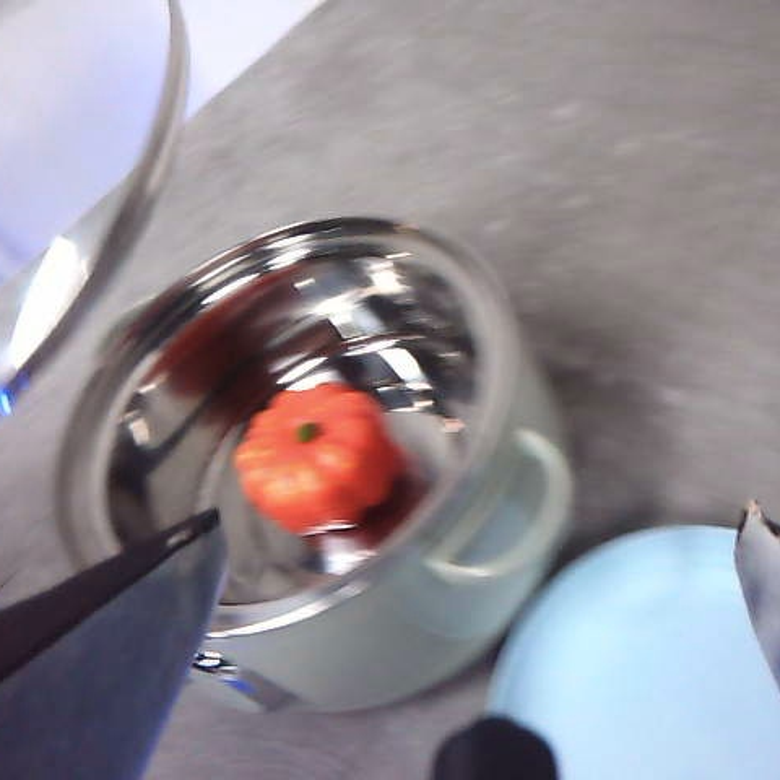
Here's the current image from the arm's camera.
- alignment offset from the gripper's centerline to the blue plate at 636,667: right by 7.4 cm, then down by 18.5 cm
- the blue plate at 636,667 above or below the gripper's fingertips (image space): below
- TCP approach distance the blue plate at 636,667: 17.0 cm
